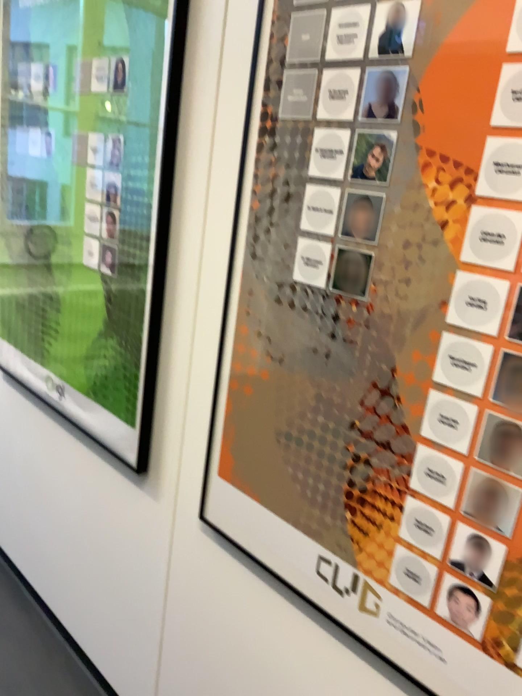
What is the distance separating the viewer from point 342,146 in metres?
0.93

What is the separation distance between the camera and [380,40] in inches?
33.8

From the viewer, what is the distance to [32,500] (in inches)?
79.7

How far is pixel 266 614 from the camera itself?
3.96 ft

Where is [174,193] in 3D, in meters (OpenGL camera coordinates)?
(-0.19, 0.32, -1.27)

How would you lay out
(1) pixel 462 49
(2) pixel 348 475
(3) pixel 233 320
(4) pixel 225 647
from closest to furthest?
(1) pixel 462 49 → (2) pixel 348 475 → (3) pixel 233 320 → (4) pixel 225 647

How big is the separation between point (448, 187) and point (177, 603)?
45.8 inches

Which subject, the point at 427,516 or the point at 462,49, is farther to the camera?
the point at 427,516

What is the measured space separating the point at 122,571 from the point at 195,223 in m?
1.00

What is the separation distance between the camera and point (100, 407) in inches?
61.1

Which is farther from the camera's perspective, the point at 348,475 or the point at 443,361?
the point at 348,475

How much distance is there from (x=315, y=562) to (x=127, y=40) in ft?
3.80

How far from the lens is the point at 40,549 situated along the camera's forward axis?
202 centimetres

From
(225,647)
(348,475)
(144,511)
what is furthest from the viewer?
(144,511)

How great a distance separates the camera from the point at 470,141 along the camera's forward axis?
0.78 m

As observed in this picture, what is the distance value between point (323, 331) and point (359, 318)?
0.27 feet

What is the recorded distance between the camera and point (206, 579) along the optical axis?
134 cm

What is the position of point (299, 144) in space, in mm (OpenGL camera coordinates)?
(66, 331, -983)

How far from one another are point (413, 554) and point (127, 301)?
2.83 feet

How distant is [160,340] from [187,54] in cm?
61

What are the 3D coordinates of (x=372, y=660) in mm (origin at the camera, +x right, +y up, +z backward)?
(197, -562, -1022)

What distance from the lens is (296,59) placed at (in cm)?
97

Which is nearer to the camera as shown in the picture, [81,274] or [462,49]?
[462,49]
